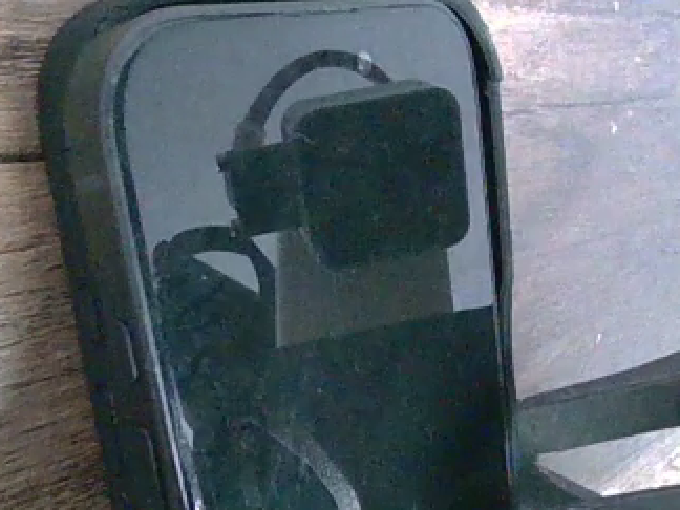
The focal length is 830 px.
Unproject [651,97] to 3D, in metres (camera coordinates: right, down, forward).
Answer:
(0.077, -0.039, 0.219)

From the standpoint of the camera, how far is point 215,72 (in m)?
0.10

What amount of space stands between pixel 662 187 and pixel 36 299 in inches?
7.07

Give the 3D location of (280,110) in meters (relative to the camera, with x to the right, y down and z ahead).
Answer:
(-0.008, -0.017, 0.102)

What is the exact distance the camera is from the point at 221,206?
0.10 m

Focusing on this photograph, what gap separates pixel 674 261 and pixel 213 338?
177mm

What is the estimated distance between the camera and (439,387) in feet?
0.41

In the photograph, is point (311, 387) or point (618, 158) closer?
point (311, 387)

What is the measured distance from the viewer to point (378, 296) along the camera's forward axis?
0.377 ft

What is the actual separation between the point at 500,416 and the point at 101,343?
0.234ft

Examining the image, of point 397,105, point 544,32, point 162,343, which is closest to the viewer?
point 162,343

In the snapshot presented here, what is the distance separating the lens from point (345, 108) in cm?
11.0

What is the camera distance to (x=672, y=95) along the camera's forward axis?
229 millimetres

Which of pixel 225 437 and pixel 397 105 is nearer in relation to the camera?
pixel 225 437

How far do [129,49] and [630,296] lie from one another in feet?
0.54

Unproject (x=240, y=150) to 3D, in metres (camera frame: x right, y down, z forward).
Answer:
(-0.012, -0.012, 0.098)

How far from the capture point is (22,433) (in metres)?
0.09

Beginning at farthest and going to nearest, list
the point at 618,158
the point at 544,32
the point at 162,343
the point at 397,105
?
the point at 618,158
the point at 544,32
the point at 397,105
the point at 162,343

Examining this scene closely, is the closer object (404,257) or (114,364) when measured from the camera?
(114,364)

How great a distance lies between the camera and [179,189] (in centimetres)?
9.2

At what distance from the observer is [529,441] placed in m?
0.16

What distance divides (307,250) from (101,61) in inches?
1.34
